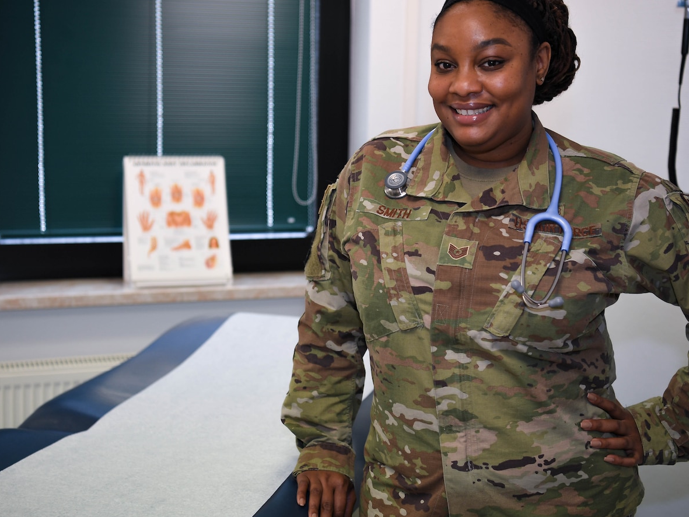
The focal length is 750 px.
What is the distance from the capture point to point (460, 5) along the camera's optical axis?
3.50 ft

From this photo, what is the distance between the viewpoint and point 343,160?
113 inches

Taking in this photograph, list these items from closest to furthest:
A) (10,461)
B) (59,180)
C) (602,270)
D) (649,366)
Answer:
1. (602,270)
2. (10,461)
3. (649,366)
4. (59,180)

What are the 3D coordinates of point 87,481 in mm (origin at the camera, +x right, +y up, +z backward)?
(-463, -401, -1364)

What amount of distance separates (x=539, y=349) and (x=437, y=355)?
142 mm

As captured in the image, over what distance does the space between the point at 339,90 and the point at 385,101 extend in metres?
0.30

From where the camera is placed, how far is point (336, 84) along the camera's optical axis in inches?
110

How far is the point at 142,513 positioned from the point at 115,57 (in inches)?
70.8

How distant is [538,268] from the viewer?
1050mm

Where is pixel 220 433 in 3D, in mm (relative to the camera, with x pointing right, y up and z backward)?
(-263, -370, -1596)

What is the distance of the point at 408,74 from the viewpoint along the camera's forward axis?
2561mm

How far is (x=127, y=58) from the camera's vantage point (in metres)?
2.59

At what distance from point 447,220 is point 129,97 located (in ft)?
6.04

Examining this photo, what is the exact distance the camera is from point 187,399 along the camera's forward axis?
5.77 ft

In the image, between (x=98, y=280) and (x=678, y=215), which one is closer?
(x=678, y=215)

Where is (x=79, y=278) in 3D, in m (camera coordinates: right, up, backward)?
(-0.94, -0.07, -2.67)

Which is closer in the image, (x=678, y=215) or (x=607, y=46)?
(x=678, y=215)

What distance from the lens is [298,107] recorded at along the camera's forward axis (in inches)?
110

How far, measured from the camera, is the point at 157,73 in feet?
8.60

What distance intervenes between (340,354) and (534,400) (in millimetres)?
334

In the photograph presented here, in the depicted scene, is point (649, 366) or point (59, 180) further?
point (59, 180)

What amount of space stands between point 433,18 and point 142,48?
1.01 metres

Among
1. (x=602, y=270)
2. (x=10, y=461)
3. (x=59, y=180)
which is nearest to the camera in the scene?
(x=602, y=270)
